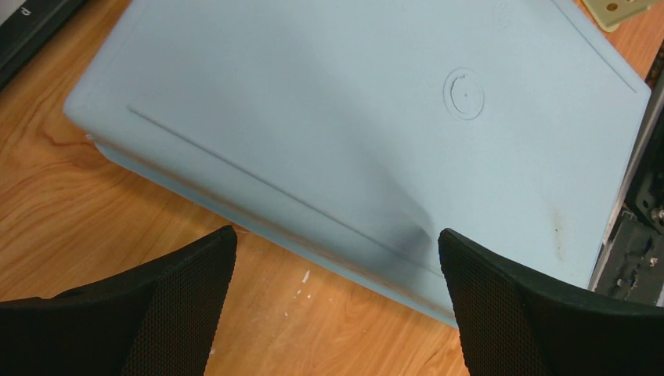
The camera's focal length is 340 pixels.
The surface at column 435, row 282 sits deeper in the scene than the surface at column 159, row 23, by 1.5 inches.
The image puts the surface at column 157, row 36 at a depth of 4.6 inches.
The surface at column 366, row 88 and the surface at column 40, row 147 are 6.5 inches apart.
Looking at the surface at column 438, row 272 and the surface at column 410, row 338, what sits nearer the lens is the surface at column 438, row 272.
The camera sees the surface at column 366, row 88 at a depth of 5.7 inches.
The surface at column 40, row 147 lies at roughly 6.6 inches from the camera.
